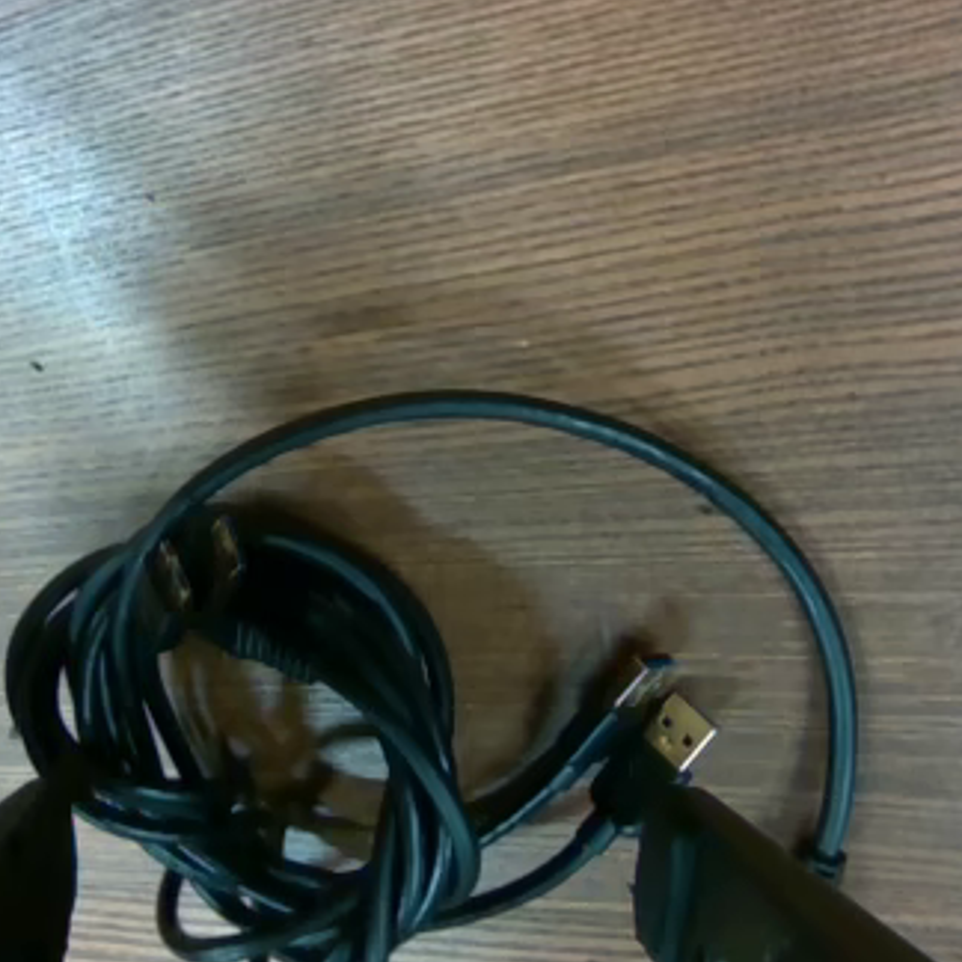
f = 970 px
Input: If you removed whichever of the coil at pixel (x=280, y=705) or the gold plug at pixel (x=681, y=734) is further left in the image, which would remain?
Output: The gold plug.
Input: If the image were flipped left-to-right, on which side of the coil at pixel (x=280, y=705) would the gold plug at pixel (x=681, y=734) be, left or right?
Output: Left.
